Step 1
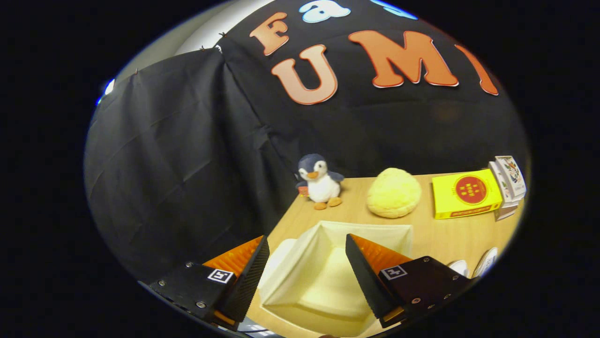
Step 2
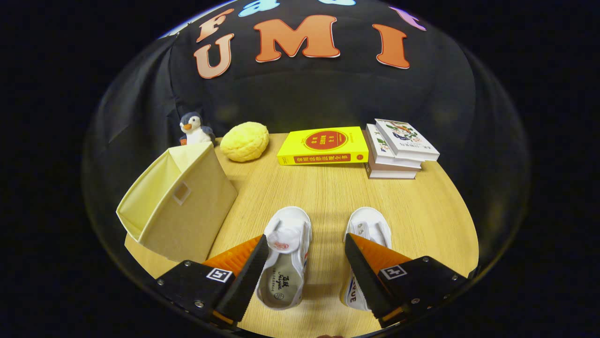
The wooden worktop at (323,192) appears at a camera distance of 36.1 cm.
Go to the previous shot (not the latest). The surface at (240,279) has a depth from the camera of 6.8 cm.
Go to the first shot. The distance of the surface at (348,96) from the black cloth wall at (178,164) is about 83.3 cm.
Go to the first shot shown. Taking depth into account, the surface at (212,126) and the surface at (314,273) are 86.0 cm apart.
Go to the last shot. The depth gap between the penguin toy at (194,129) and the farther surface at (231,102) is 16.0 cm.
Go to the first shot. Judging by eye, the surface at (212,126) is 68.3 cm from the camera.
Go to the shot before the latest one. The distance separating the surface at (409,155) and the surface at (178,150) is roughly 104.7 cm.
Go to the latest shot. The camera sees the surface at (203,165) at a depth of 23.9 cm.
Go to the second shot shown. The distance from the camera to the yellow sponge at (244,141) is 42.5 cm.
